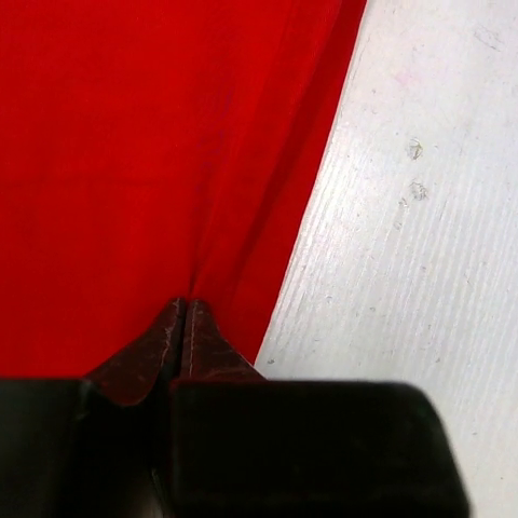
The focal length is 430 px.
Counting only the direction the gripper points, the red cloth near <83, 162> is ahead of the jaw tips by four centimetres.
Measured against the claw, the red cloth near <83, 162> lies left.
